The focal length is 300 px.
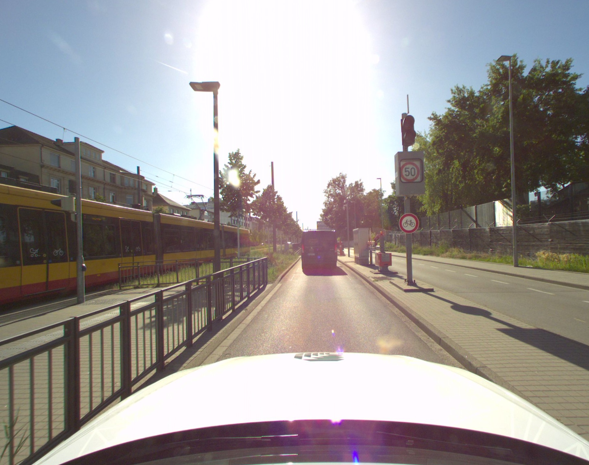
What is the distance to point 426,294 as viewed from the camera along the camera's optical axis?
275 inches

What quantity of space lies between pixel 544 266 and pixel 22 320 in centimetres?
1773

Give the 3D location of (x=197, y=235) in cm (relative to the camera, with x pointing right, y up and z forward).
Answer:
(-661, -20, 2097)

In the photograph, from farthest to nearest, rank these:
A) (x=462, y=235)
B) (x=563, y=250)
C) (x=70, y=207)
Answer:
(x=462, y=235), (x=563, y=250), (x=70, y=207)

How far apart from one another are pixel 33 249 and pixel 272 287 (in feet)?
22.4

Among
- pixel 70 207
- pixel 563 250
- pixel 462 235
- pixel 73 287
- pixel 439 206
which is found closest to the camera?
pixel 70 207

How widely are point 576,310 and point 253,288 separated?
24.8 ft

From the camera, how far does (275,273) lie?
42.0ft

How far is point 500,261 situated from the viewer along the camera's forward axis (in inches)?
621

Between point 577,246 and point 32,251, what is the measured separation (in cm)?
2003

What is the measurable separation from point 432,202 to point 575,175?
28.2m

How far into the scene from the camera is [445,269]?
1432cm

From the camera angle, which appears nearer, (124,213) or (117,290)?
(117,290)

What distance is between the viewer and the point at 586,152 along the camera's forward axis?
19158 mm

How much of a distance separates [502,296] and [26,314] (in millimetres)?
11467

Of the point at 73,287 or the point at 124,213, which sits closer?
the point at 73,287

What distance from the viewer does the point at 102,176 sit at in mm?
55698

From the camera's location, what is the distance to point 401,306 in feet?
20.7

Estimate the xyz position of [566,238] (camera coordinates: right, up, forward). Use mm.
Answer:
(12645, -286, 12832)

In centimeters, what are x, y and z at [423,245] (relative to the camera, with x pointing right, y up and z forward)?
(1368, -131, 3022)

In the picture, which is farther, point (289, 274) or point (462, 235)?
point (462, 235)

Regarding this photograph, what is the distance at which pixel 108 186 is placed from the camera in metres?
56.9

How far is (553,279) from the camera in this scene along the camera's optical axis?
31.5ft
